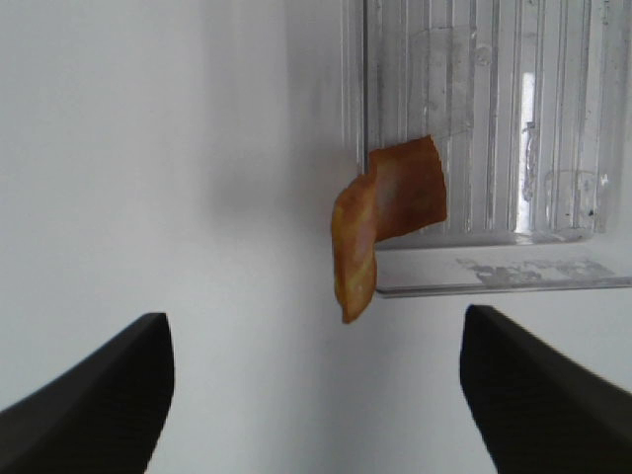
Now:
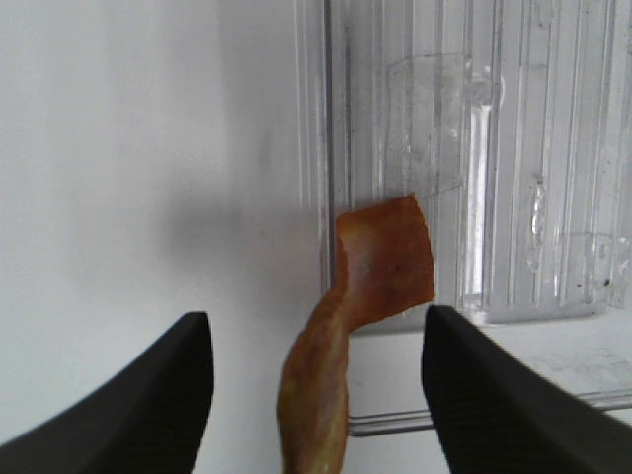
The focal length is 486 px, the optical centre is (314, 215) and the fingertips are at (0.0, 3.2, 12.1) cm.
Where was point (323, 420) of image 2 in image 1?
[359, 252]
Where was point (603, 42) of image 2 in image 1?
[583, 15]
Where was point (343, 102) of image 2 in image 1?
[375, 64]
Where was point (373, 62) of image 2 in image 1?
[399, 33]
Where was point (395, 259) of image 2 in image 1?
[415, 187]
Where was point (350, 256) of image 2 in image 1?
[380, 184]
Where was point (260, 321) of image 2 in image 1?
[310, 236]
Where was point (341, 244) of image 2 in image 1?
[373, 174]
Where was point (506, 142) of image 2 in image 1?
[504, 95]
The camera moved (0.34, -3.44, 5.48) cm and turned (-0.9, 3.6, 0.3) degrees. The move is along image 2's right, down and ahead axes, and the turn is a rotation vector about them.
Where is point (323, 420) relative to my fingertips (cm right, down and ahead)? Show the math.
In image 1: (359, 252)
Lens distortion: small
With the camera's turn undone = (359, 252) rotated by (0.9, -3.6, -0.3) degrees = (328, 244)
Shift in y = 244 - 420 = -176 px
Pixels from centre = 244 - 215 = 29 px
Depth = (focal length * move down - pixels from centre * move ahead) / shift = (486 * (-3.44) - 29 * 5.48) / (-176) = (-1671.84 - 158.92) / (-176) = -1830.76 / (-176) = 10.4 cm
Right of the camera = (x - centre x) * depth / focal length = (323 - 314) * 10.4 / 486 = 0.2 cm
Down from the camera = (y - centre y) * depth / focal length = (420 - 215) * 10.4 / 486 = 4.4 cm
Offset = (right, down, depth) - fingertips = (0.2, 4.4, 10.4) - (0.0, 3.2, 12.1) = (0.2, 1.2, -1.7) cm
Between the fingers? yes
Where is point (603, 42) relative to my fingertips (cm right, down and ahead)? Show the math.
In image 1: (583, 15)
Lens distortion: small
With the camera's turn undone = (583, 15) rotated by (0.9, -3.6, -0.3) degrees = (545, 11)
Shift in x = 545 - 603 = -58 px
Pixels from centre = 545 - 314 = 231 px
Depth = (focal length * move right - pixels from centre * move ahead) / shift = (486 * 0.34 - 231 * 5.48) / (-58) = (165.24 - 1265.88) / (-58) = -1100.64 / (-58) = 19.0 cm
Right of the camera = (x - centre x) * depth / focal length = (603 - 314) * 19.0 / 486 = 11.3 cm
Down from the camera = (y - centre y) * depth / focal length = (42 - 215) * 19.0 / 486 = -6.8 cm
Offset = (right, down, depth) - fingertips = (11.3, -6.8, 19.0) - (0.0, 3.2, 12.1) = (11.3, -10.0, 6.9) cm
Between the fingers? no
